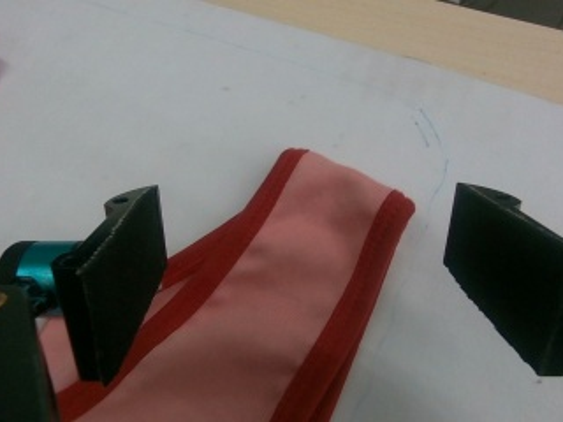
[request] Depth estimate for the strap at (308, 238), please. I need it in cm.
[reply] 13.2cm or so.
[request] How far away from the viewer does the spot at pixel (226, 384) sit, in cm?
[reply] 11.7cm or so.
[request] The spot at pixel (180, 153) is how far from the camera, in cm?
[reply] The depth is 16.3cm.
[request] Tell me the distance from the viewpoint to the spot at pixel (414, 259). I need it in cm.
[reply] Roughly 13.8cm.
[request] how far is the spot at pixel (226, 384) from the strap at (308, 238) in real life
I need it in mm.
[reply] Best guess: 54mm.
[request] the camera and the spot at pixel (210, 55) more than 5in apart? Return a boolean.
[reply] true
